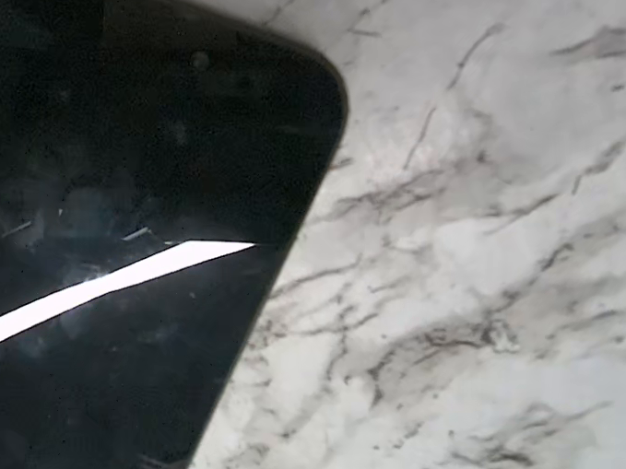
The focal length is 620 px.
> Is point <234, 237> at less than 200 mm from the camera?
Yes
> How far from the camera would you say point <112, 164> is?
~11 cm
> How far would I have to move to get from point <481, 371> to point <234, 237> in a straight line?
~7 cm
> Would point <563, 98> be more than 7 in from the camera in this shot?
No
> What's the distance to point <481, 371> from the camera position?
~16 cm
